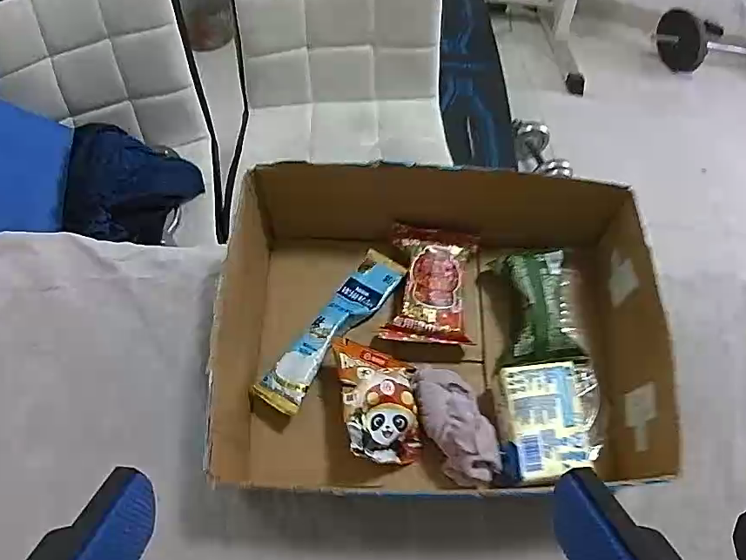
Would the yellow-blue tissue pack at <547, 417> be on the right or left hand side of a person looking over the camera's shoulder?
right
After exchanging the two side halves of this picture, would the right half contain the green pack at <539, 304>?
no
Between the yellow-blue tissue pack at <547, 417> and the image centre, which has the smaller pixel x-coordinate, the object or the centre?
the centre
